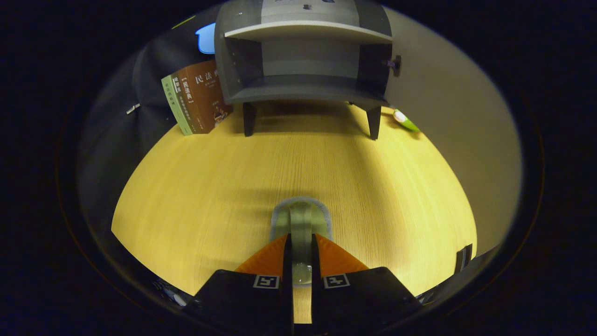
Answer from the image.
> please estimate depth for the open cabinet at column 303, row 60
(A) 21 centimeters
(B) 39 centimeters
(B) 39 centimeters
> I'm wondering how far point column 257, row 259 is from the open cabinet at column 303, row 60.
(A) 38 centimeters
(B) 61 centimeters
(B) 61 centimeters
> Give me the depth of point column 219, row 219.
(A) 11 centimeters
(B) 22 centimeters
(B) 22 centimeters
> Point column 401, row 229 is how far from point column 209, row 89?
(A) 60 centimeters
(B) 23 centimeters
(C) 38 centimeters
(A) 60 centimeters
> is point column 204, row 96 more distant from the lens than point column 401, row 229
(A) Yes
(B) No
(A) Yes
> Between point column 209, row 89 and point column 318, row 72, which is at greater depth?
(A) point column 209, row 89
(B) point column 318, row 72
(B) point column 318, row 72
